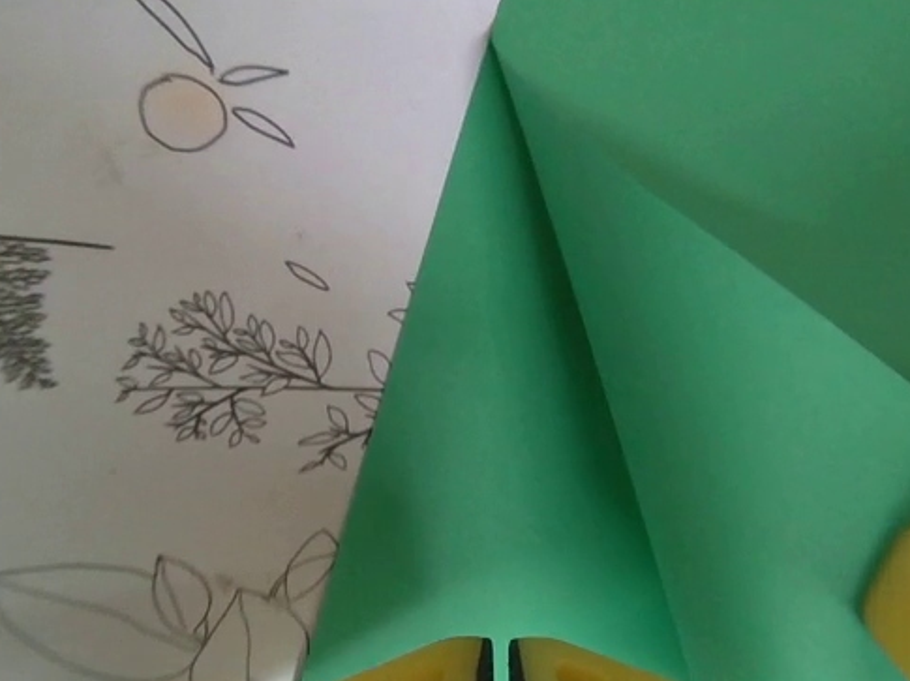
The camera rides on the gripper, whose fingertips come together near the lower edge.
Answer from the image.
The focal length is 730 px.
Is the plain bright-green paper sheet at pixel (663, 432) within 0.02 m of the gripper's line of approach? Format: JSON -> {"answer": false}
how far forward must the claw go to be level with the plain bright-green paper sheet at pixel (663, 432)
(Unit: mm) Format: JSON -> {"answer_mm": 9}
